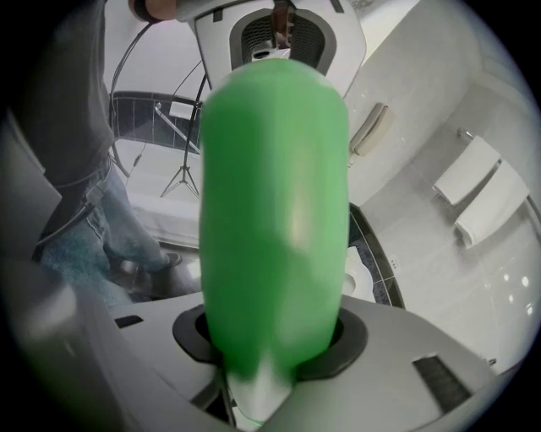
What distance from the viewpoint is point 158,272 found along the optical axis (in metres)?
0.687

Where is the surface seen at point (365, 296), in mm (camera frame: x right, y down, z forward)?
(390, 326, 408)

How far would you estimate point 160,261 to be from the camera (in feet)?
1.997

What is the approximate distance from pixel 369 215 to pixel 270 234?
855mm

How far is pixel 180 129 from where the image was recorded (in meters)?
0.810

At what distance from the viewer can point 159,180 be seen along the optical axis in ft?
2.674

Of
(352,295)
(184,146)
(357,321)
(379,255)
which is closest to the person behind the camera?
(357,321)

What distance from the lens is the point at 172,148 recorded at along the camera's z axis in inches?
36.71

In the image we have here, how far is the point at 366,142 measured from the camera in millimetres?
347

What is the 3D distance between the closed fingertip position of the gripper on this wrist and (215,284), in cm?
6.3

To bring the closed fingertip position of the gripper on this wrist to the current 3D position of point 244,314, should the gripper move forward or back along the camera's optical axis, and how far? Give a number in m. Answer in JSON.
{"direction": "back", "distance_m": 0.060}

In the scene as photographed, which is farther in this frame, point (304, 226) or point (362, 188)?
point (362, 188)

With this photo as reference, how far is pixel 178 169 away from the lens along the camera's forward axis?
0.924 metres

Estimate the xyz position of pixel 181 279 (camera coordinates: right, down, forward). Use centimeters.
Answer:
(-65.9, 44.8, 75.9)

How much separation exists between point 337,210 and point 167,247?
119.6 cm

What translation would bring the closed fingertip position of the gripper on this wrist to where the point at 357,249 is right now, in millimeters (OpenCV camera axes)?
(540, 139, 582)

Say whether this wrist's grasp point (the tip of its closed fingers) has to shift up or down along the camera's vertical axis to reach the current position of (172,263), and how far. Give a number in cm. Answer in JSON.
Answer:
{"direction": "down", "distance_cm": 27.7}

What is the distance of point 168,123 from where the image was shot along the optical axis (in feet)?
2.418

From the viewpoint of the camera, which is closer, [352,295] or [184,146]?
[352,295]

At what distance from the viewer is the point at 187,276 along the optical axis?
793mm

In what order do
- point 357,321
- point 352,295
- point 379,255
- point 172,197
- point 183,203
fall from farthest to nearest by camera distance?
1. point 172,197
2. point 183,203
3. point 379,255
4. point 352,295
5. point 357,321

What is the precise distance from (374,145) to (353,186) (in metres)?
0.274

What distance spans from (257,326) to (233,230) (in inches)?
1.72

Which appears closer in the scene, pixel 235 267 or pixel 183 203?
pixel 235 267

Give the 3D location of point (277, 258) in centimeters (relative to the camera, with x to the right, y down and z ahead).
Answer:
(0.2, 1.5, 4.6)

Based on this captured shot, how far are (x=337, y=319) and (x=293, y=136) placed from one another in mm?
91

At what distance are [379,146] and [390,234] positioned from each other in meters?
0.449
